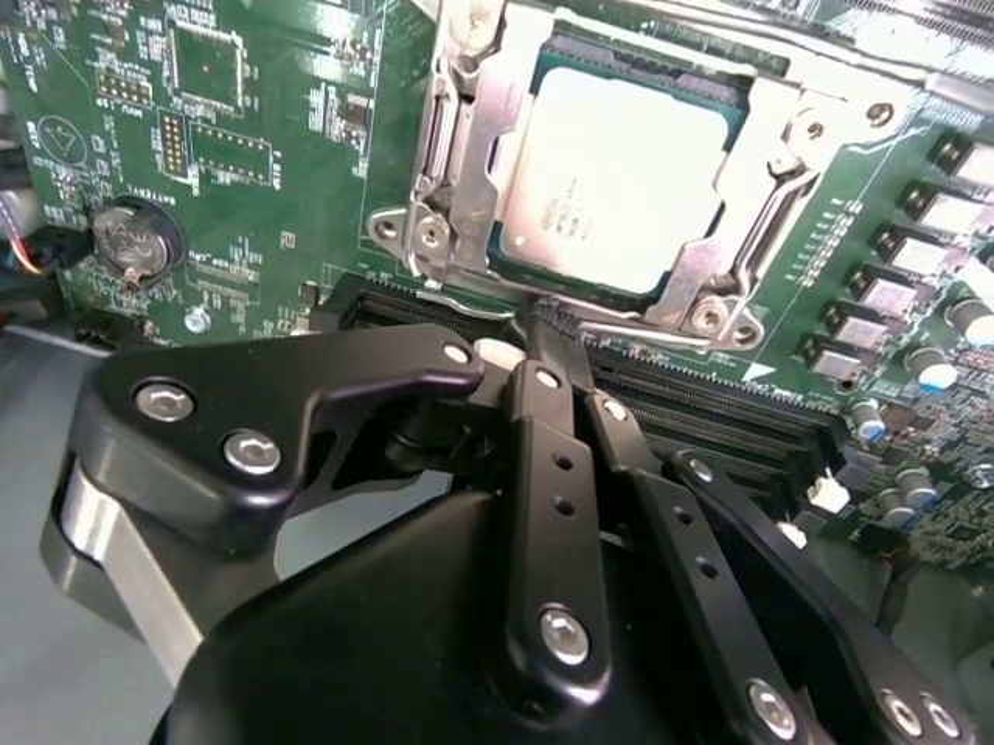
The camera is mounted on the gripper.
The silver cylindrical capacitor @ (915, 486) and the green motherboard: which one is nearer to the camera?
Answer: The green motherboard
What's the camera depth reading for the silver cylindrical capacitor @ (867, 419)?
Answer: 15.8 cm
